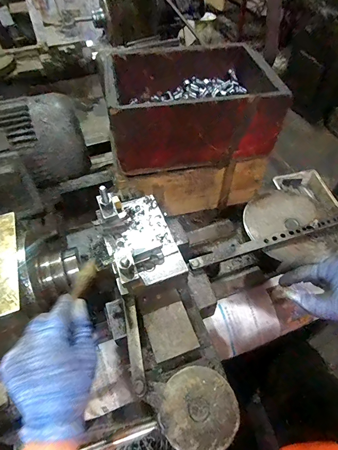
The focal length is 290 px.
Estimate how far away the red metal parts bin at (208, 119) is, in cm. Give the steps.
Opposite edges: (106, 104), (291, 104)
Physical size ≈ 41.4 cm
Size in the image = 291 − 106 = 185 px
Depth = focal length × physical size ÷ size in the image = 290 × 41.4 ÷ 185 = 64.9 cm
